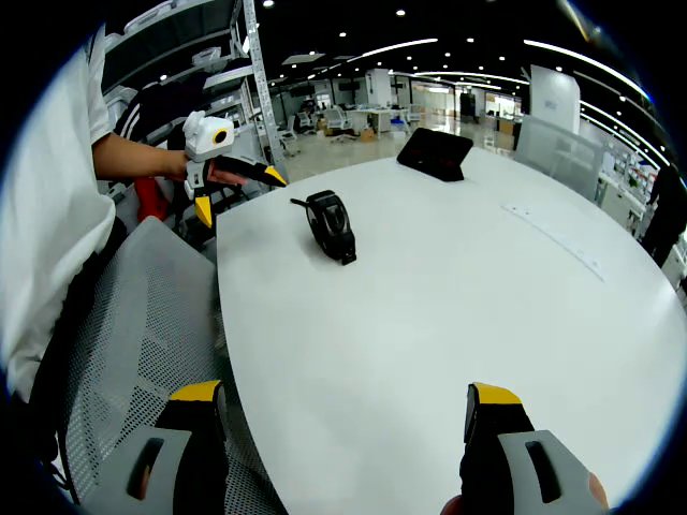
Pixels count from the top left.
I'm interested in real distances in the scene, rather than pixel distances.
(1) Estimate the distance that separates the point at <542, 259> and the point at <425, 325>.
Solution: 26.0 centimeters
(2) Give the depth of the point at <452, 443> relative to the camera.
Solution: 13.9 centimeters
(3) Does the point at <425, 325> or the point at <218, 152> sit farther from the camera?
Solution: The point at <218, 152>
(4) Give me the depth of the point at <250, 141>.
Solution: 104.3 centimeters
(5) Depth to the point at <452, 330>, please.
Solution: 22.2 centimeters
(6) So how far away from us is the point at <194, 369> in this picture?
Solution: 20.3 centimeters
